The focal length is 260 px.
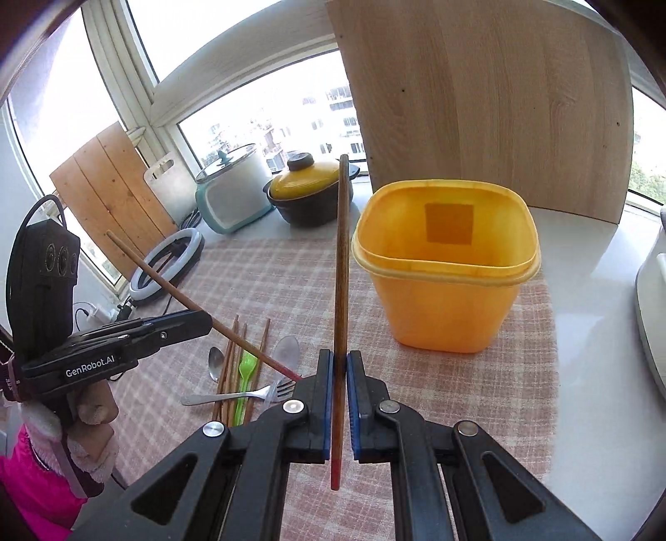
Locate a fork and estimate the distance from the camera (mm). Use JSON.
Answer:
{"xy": [241, 393], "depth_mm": 280}

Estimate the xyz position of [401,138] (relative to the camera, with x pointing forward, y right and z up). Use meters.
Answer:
(0.378, 0.115, 0.261)

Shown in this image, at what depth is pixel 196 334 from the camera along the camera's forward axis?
161 mm

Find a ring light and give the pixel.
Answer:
(166, 266)

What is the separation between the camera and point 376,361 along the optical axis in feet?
0.89

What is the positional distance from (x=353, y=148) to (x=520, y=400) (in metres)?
0.60

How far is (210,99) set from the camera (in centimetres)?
47.8

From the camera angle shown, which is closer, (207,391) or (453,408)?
(453,408)

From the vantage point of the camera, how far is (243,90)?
47.7 centimetres

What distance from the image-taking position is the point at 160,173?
60.3 cm

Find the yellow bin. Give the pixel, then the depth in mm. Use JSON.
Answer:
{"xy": [445, 266], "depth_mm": 147}

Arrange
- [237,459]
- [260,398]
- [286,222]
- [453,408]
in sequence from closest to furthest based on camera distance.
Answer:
1. [237,459]
2. [453,408]
3. [260,398]
4. [286,222]

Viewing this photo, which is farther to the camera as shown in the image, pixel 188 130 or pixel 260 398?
pixel 188 130

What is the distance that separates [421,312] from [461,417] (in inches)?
4.62

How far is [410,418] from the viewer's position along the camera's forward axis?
73 mm

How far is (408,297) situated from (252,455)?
0.16 meters

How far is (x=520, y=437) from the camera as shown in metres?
0.17

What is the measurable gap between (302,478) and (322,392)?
7.66 inches

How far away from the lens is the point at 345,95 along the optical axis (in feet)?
1.46

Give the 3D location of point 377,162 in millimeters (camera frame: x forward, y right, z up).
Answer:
(428, 78, 234)
